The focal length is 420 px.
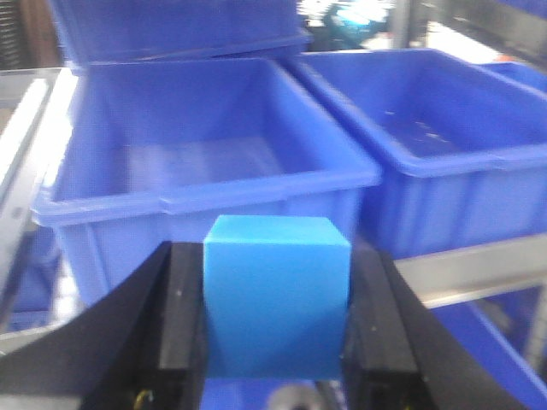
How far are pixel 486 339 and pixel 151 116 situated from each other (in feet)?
2.914

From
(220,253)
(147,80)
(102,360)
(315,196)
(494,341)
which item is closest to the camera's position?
(102,360)

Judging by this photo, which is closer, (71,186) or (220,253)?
(220,253)

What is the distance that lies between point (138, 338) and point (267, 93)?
781 mm

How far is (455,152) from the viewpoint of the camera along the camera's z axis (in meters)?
0.871

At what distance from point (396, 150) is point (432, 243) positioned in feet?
0.491

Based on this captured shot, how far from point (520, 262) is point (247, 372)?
64.2cm

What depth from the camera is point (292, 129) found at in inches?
28.09

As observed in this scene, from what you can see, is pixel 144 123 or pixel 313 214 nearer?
pixel 313 214

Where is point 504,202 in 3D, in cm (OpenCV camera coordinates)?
(31.9, 2.3, 56.5)

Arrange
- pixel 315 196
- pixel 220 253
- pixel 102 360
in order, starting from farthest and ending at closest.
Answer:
pixel 315 196 > pixel 220 253 > pixel 102 360

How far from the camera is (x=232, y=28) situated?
2.718 ft

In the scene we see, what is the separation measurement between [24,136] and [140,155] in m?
0.305

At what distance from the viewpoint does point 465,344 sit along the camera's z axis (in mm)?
1036

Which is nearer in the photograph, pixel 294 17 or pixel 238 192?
pixel 238 192

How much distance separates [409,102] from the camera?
3.207ft

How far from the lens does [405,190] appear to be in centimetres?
51.8

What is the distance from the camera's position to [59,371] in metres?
0.063

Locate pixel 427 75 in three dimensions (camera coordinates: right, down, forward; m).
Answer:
(0.363, -0.244, 0.944)

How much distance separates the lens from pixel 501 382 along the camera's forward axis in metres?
0.936

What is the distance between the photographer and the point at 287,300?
0.104 meters

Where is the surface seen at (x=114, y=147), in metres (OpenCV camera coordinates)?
(-0.299, -0.075, 0.839)

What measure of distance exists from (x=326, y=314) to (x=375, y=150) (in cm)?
47.5
